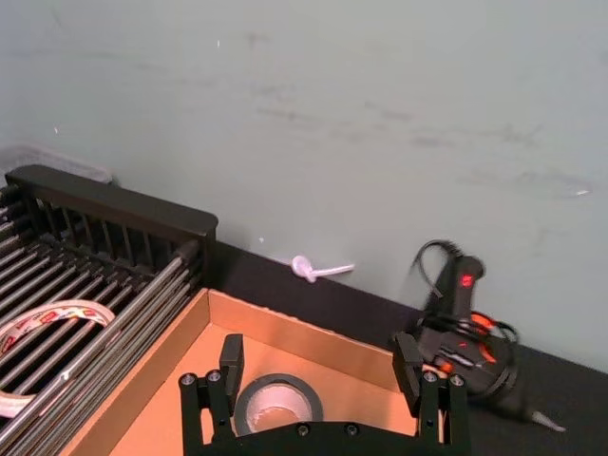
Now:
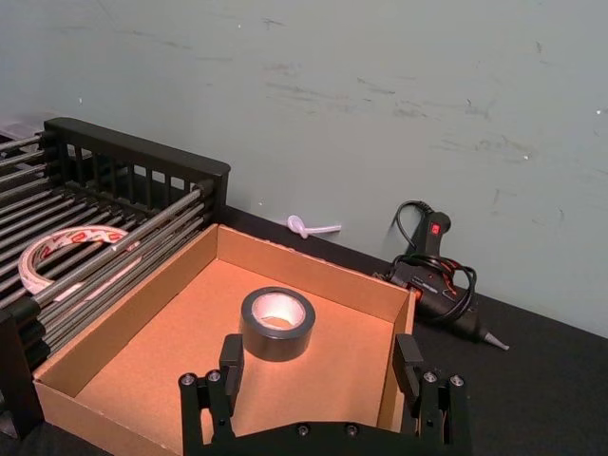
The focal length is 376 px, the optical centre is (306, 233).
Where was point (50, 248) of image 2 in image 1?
[15, 336]
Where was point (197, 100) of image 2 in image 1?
[179, 129]
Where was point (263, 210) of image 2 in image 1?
[265, 247]
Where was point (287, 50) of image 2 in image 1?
[277, 71]
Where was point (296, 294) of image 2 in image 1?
[300, 383]
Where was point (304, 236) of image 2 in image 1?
[311, 279]
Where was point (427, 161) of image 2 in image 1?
[453, 197]
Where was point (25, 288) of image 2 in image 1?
out of view
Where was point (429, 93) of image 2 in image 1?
[456, 118]
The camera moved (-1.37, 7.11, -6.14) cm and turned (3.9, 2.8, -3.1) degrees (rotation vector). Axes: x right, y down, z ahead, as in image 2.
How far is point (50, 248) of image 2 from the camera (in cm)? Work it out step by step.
Match in image 1: (15, 336)
Lens distortion: small
Without the rotation = (15, 336) rotated by (-3.9, -2.8, 3.1) degrees = (-28, 351)
Disparity in y = 351 − 248 = 103 px
Pixels from centre = 351 − 233 = 118 px
Depth = (focal length × move down − pixels from centre × move ahead) / disparity = (376 × 7.11 − 118 × (-6.14)) / 103 = (2673.36 − (-724.52)) / 103 = 3397.88 / 103 = 33.0 cm
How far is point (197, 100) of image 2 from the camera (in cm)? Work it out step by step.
Match in image 1: (179, 129)
Lens distortion: small
Without the rotation = (179, 129) rotated by (-3.9, -2.8, 3.1) degrees = (166, 147)
Disparity in y = 147 − 100 = 47 px
Pixels from centre = 147 − 233 = -86 px
Depth = (focal length × move down − pixels from centre × move ahead) / disparity = (376 × 7.11 − (-86) × (-6.14)) / 47 = (2673.36 − 528.04) / 47 = 2145.32 / 47 = 45.6 cm
